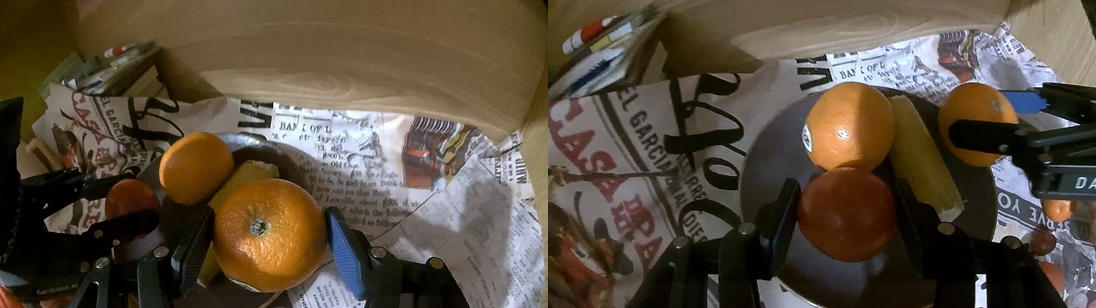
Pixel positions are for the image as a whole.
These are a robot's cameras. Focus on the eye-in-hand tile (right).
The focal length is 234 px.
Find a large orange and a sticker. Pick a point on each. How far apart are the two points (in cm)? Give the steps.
Large orange: pixel (974, 102), depth ≈ 13.6 cm
Sticker: pixel (807, 138), depth ≈ 14.8 cm
Offset across the image ≈ 11.2 cm
Depth offset = 14.8 - 13.6 = 1.2 cm
Straight-line distance = sqrt(offset across the image^2 + depth offset^2) = sqrt(11.2^2 + 1.2^2) = 11.3 cm
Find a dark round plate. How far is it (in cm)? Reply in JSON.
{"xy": [832, 293], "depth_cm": 10.9}
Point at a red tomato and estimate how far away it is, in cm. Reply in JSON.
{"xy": [847, 216], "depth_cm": 9.2}
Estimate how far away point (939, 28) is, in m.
0.301
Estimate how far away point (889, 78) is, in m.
0.282
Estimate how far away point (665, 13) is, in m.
0.146
